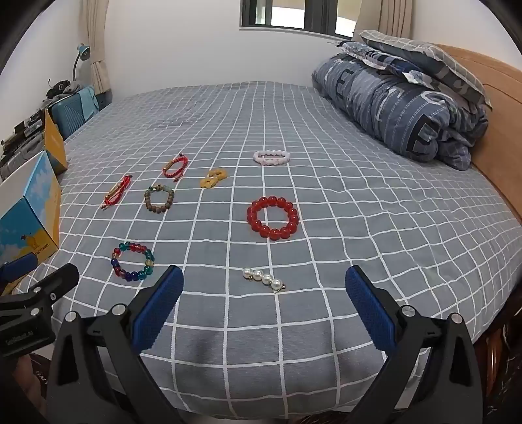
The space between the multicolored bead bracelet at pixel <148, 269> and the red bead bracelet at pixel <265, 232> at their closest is 130 millimeters.
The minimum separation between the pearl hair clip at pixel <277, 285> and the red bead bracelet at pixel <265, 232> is 51 millimeters.
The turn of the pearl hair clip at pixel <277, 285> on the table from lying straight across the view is 29 degrees.
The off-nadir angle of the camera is 49 degrees.
